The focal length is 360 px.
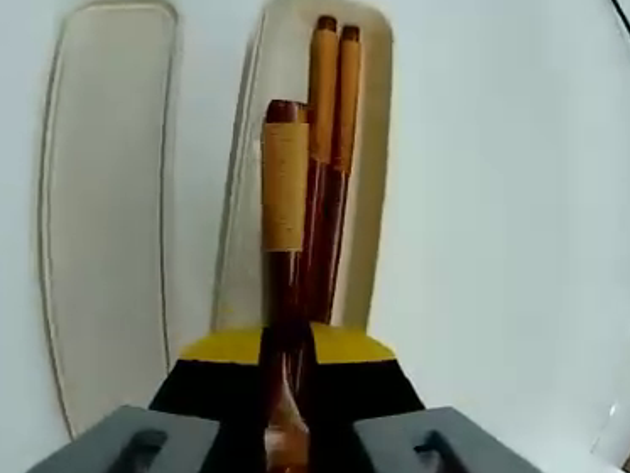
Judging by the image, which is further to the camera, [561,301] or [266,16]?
[561,301]

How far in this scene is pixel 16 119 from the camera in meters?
0.100

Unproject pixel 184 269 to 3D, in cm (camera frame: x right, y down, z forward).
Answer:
(-4.7, 1.3, 12.6)

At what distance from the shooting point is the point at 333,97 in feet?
0.417

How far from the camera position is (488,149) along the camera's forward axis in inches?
6.45

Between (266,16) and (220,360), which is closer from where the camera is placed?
(220,360)

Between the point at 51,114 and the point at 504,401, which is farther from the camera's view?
the point at 504,401

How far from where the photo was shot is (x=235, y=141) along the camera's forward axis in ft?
0.417

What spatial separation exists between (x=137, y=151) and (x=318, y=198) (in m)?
0.069

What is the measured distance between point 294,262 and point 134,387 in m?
0.084

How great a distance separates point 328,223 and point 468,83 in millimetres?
106

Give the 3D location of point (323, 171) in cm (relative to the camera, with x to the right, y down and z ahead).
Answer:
(0.3, -2.3, 12.8)

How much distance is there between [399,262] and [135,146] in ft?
0.381

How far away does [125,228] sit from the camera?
0.387 feet

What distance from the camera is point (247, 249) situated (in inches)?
4.89

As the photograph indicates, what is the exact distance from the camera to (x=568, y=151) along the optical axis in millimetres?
187

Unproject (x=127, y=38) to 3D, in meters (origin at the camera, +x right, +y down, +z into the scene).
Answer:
(-0.074, -0.076, 0.110)

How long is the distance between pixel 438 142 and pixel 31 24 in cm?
19.3

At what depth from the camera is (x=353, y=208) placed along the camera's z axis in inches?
5.12

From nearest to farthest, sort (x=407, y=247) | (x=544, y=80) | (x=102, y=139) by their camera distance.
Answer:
(x=102, y=139) → (x=407, y=247) → (x=544, y=80)

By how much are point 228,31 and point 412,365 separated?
16.9 centimetres

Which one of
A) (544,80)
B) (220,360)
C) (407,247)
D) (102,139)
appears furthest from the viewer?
(544,80)

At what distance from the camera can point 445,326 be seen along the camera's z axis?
162 mm
